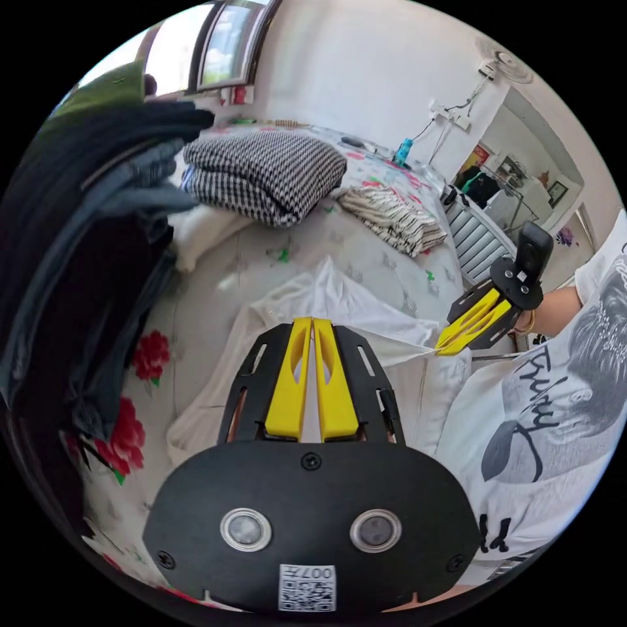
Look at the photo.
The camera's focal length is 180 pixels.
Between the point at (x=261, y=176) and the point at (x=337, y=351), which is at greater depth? The point at (x=261, y=176) is farther.
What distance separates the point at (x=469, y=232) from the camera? It's 123.8 centimetres away.
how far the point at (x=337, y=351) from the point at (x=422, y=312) Best guess: 33.2 centimetres.
